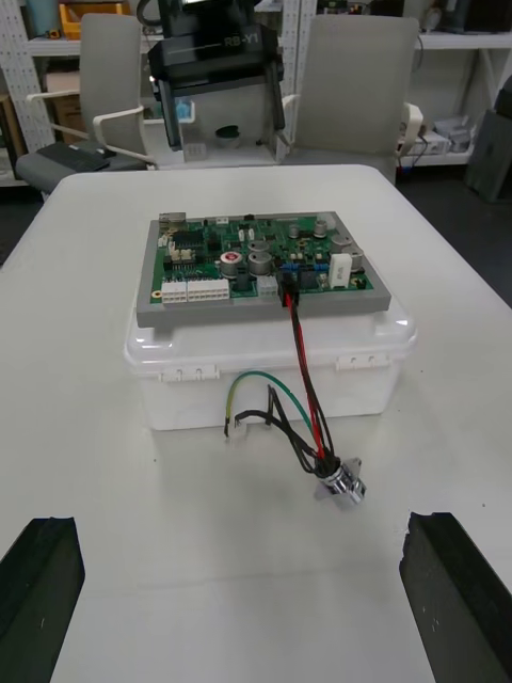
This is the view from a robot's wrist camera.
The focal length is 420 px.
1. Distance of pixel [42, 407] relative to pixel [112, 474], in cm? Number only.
12.1
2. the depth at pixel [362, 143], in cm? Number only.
185.5
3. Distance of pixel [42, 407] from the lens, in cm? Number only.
43.0
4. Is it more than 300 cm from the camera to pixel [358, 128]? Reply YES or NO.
NO
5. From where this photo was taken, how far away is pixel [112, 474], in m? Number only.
0.371
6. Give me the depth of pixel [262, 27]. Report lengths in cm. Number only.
36.4
